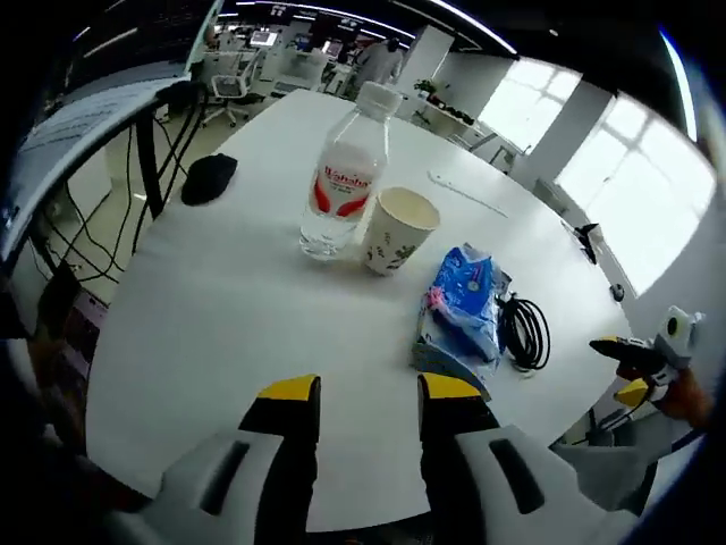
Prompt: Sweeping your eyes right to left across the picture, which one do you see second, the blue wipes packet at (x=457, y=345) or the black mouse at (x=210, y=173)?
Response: the black mouse

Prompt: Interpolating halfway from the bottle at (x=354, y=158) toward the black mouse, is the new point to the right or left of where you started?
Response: left

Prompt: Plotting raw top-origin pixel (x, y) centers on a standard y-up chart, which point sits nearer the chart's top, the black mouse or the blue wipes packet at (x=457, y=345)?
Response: the blue wipes packet

